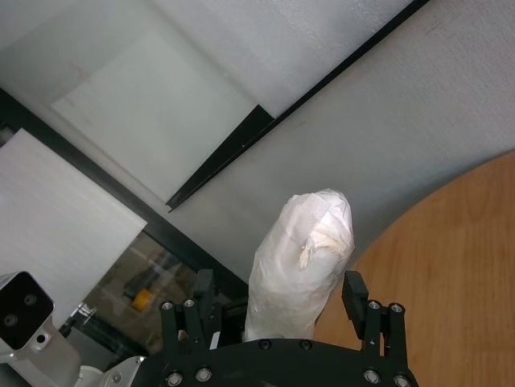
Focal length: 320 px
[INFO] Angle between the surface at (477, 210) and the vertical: 90°
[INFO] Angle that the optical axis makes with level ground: 11°
